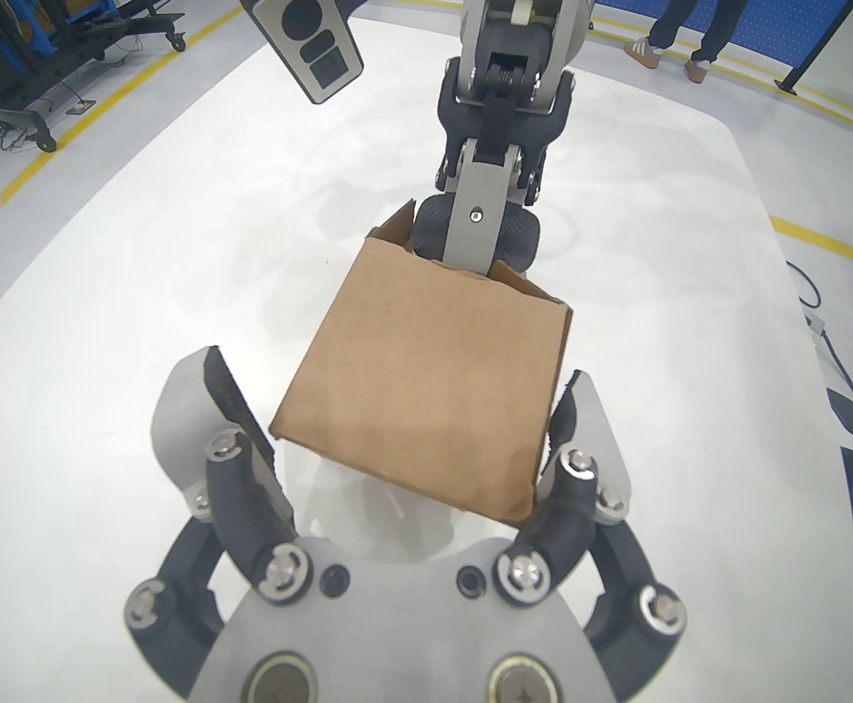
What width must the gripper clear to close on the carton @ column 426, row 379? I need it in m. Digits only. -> 0.080
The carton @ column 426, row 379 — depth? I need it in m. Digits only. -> 0.102
